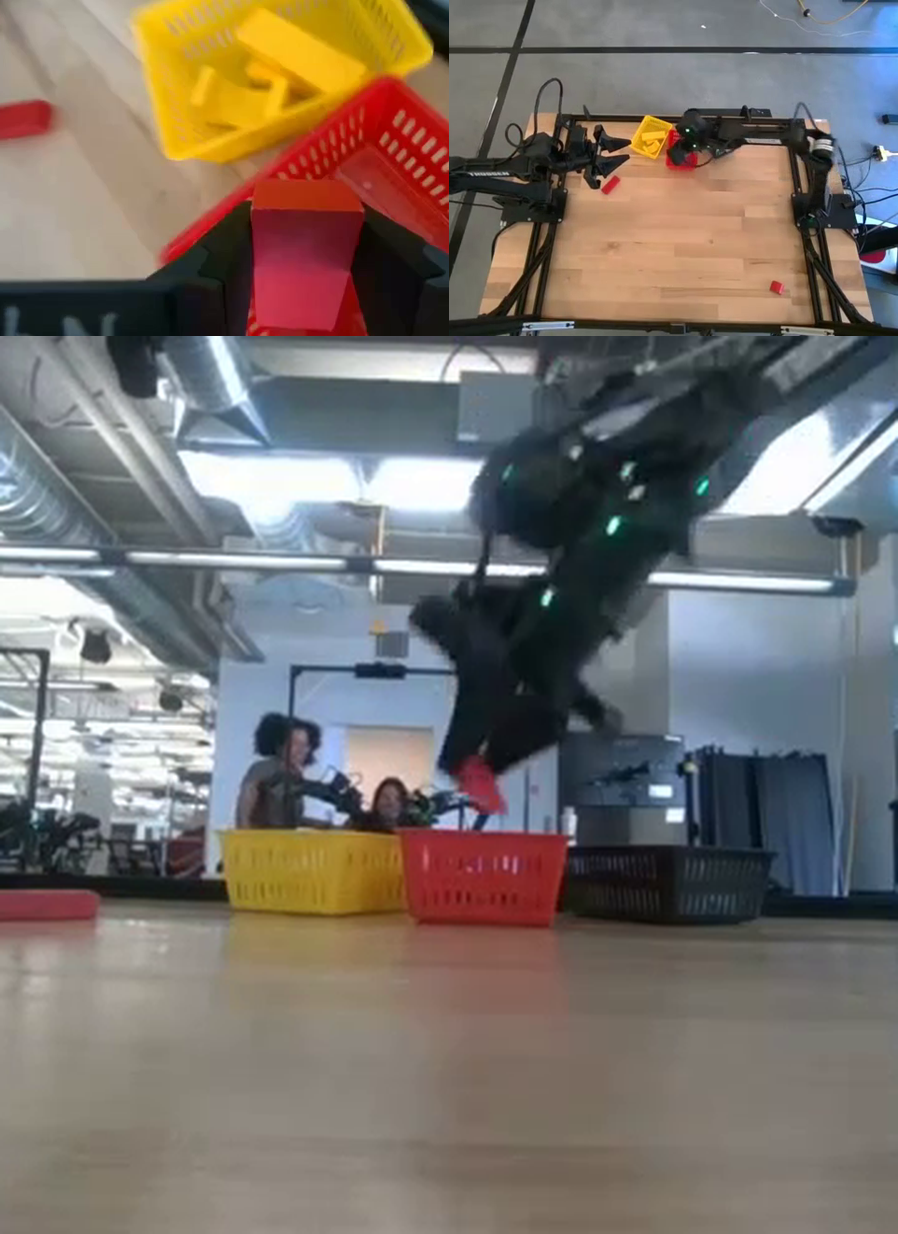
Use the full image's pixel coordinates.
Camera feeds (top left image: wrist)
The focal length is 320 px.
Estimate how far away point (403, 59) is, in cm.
18.9
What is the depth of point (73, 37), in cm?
28.9
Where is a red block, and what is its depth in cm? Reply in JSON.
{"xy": [305, 243], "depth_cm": 9.2}
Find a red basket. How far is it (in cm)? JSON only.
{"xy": [443, 206], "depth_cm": 19.4}
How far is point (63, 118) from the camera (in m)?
0.263
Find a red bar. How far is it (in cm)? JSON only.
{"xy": [5, 121], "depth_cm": 25.7}
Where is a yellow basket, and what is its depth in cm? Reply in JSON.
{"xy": [177, 46], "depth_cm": 22.6}
